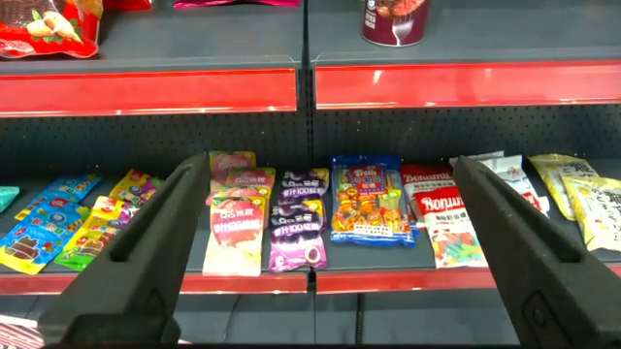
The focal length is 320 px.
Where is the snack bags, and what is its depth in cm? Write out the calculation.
Location: (365, 198)
Edges: (332, 201), (406, 201)
Size in the image = 406 - 332 = 74 px
True size ≈ 15.6 cm
Depth = focal length · true size / size in the image = 320 · 15.6 / 74 = 67.5 cm
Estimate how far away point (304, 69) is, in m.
0.310
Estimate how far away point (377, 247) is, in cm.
62.3
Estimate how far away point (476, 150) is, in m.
0.781
